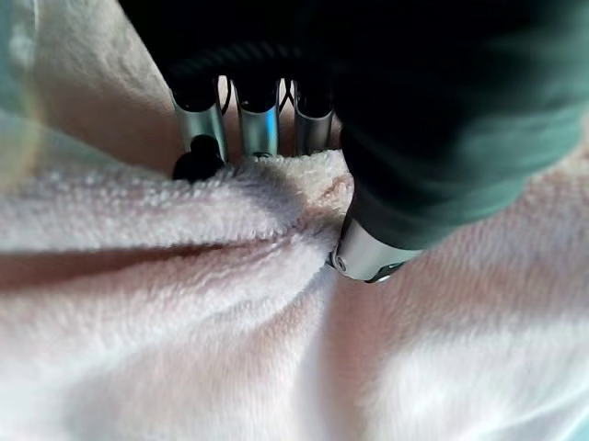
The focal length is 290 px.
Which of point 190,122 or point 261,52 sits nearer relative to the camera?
point 261,52

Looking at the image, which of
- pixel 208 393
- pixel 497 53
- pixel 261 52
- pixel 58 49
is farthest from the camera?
pixel 58 49

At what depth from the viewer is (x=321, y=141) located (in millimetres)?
124

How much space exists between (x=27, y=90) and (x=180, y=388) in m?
0.170

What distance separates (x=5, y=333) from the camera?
4.52 inches

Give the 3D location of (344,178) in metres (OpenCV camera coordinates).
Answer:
(0.018, -0.024, 0.118)

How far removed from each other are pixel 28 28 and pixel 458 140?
227 mm

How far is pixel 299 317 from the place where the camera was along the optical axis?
0.370ft

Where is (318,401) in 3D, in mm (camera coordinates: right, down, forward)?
(7, 71, 124)

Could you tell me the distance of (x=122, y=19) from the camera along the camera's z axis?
165 mm

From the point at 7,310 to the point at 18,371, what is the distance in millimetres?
25

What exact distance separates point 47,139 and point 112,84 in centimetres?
4.5

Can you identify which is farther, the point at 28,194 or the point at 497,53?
the point at 28,194

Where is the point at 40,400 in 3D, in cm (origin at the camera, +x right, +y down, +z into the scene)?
(-11.2, 7.0, 12.2)

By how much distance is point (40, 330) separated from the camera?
4.71 inches

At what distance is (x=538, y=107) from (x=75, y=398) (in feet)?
0.600

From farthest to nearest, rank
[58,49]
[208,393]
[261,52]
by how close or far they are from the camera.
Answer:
[58,49]
[208,393]
[261,52]

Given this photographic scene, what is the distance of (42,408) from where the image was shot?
12.3 centimetres

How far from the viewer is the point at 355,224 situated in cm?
7.9

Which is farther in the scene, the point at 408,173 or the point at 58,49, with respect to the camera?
the point at 58,49

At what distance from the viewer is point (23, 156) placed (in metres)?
0.133

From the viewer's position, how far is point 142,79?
16.0 centimetres

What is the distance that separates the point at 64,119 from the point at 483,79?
19.1cm
